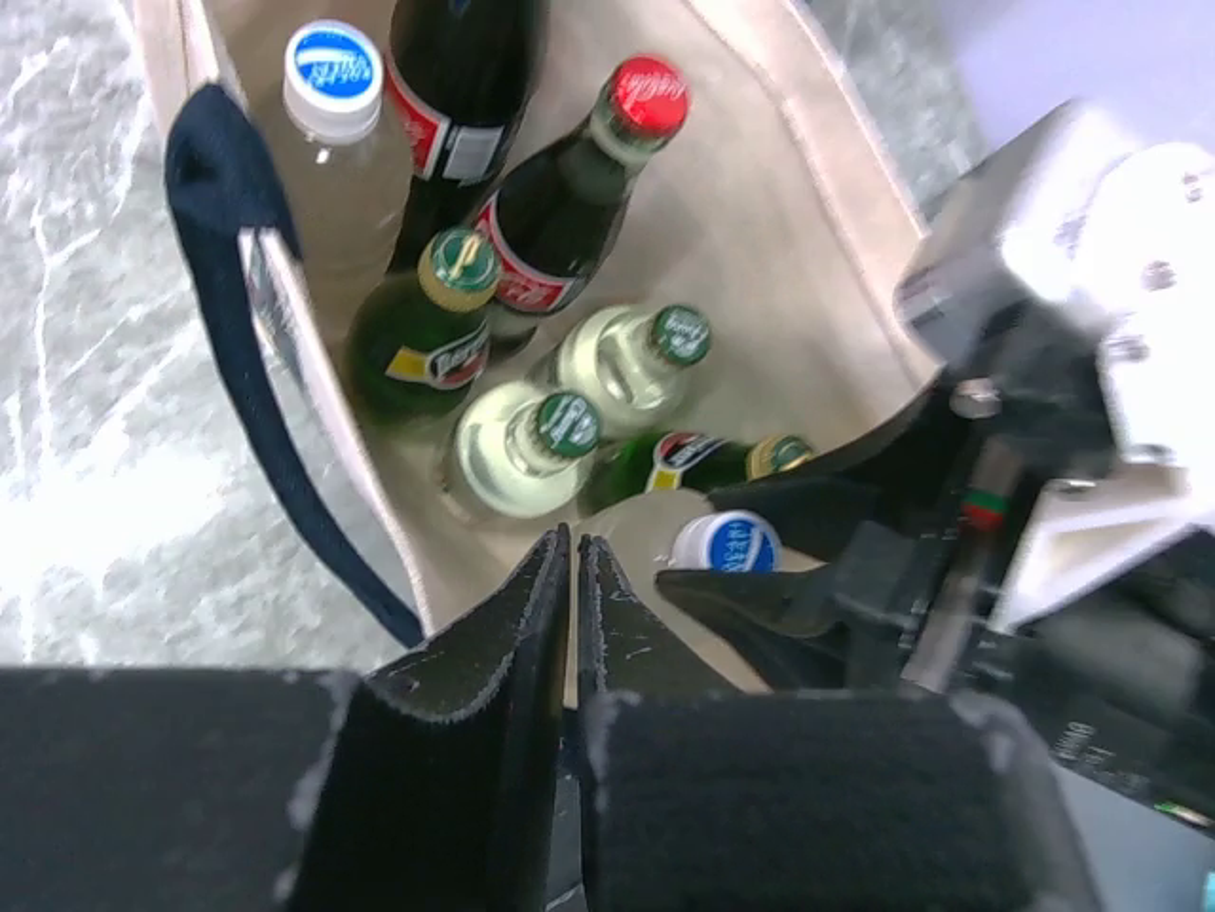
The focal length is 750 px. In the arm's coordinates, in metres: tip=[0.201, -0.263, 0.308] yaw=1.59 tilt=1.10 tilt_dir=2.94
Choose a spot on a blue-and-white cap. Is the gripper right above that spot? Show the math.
Blue-and-white cap: pixel (331, 61)
Spot straight below the gripper: (385, 573)
Gap right in the picture ~ -0.053 m
Gap up in the picture ~ 0.156 m
Picture right, in the arm's axes = (cos(yaw), sin(yaw)) = (cos(1.59), sin(1.59)) = (-0.019, 1.000)
Picture up, in the arm's axes = (-sin(yaw), cos(yaw)) = (-1.000, -0.019)
Move = gap right * picture right + gap up * picture up = -0.053 * (-0.019, 1.000) + 0.156 * (-1.000, -0.019) = (-0.155, -0.056) m
Goal = tip + move = (0.201, -0.263) + (-0.155, -0.056) = (0.046, -0.319) m
Length of the move = sqrt((-0.155)**2 + (-0.056)**2) = 0.165 m
Lined up (within 0.02 m)? 0.165 >= 0.02, so no
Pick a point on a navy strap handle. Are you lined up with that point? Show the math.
Navy strap handle: pixel (221, 181)
Spot straight below the gripper: (385, 573)
Gap right in the picture ~ -0.075 m
Gap up in the picture ~ 0.087 m
Picture right, in the arm's axes = (cos(yaw), sin(yaw)) = (cos(1.59), sin(1.59)) = (-0.019, 1.000)
Picture up, in the arm's axes = (-sin(yaw), cos(yaw)) = (-1.000, -0.019)
Move = gap right * picture right + gap up * picture up = -0.075 * (-0.019, 1.000) + 0.087 * (-1.000, -0.019) = (-0.086, -0.077) m
Goal = tip + move = (0.201, -0.263) + (-0.086, -0.077) = (0.115, -0.340) m
Length of the move = sqrt((-0.086)**2 + (-0.077)**2) = 0.115 m
Lined up (within 0.02 m)? 0.115 >= 0.02, so no
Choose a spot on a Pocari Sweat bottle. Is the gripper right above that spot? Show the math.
Pocari Sweat bottle: pixel (344, 160)
Spot straight below the gripper: (385, 573)
Gap right in the picture ~ -0.045 m
Gap up in the picture ~ 0.142 m
Picture right, in the arm's axes = (cos(yaw), sin(yaw)) = (cos(1.59), sin(1.59)) = (-0.019, 1.000)
Picture up, in the arm's axes = (-sin(yaw), cos(yaw)) = (-1.000, -0.019)
Move = gap right * picture right + gap up * picture up = -0.045 * (-0.019, 1.000) + 0.142 * (-1.000, -0.019) = (-0.141, -0.048) m
Goal = tip + move = (0.201, -0.263) + (-0.141, -0.048) = (0.060, -0.311) m
Length of the move = sqrt((-0.141)**2 + (-0.048)**2) = 0.149 m
Lined up (within 0.02 m)? 0.149 >= 0.02, so no
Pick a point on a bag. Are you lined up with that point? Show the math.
Bag: pixel (773, 219)
Spot straight below the gripper: (385, 573)
Gap right in the picture ~ 0.123 m
Gap up in the picture ~ 0.145 m
Picture right, in the arm's axes = (cos(yaw), sin(yaw)) = (cos(1.59), sin(1.59)) = (-0.019, 1.000)
Picture up, in the arm's axes = (-sin(yaw), cos(yaw)) = (-1.000, -0.019)
Move = gap right * picture right + gap up * picture up = 0.123 * (-0.019, 1.000) + 0.145 * (-1.000, -0.019) = (-0.147, 0.120) m
Goal = tip + move = (0.201, -0.263) + (-0.147, 0.120) = (0.054, -0.143) m
Length of the move = sqrt((-0.147)**2 + 0.120**2) = 0.190 m
Lined up (within 0.02 m)? 0.190 >= 0.02, so no
